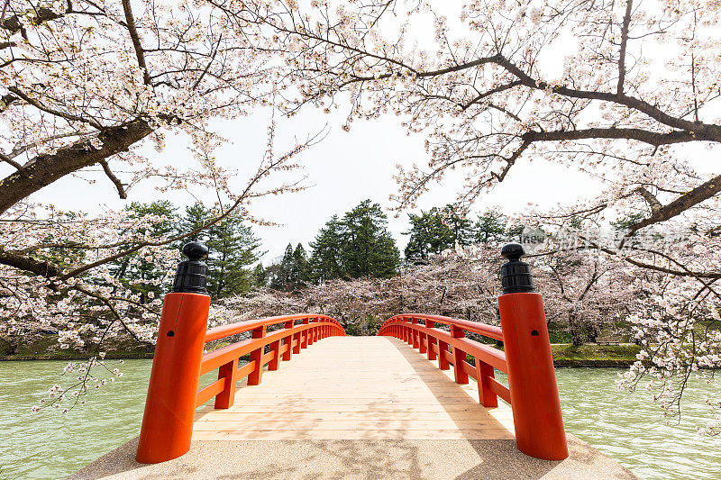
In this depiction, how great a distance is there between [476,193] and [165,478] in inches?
224

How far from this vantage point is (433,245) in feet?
107

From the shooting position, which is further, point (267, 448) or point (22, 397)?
point (22, 397)

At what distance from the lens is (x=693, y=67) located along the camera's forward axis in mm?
3770

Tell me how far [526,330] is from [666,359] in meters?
4.24

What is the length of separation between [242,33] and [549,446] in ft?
15.2

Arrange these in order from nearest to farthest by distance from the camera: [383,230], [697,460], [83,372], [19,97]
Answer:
[19,97] → [83,372] → [697,460] → [383,230]

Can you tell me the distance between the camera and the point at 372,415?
2.41 m

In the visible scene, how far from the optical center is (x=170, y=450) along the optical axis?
62.5 inches

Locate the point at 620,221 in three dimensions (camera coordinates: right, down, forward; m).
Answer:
(19.77, -1.44, 22.14)

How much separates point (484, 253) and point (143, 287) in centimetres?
2595

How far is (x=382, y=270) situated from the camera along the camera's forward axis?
99.6 ft

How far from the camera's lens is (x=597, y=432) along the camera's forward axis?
246 inches

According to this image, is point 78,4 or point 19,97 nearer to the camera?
point 19,97

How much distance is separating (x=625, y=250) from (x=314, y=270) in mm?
32288

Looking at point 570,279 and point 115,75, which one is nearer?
point 115,75

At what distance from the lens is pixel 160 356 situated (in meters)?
1.64

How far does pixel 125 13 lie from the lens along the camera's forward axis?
316cm

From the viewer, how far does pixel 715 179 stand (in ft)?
10.8

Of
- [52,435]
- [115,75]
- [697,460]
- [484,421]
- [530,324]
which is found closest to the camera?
[530,324]

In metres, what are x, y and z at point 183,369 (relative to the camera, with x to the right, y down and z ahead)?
(-1.00, 0.73, 1.64)

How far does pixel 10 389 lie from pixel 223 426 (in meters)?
14.8

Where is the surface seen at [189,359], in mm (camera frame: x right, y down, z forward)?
(-983, 690, 1676)
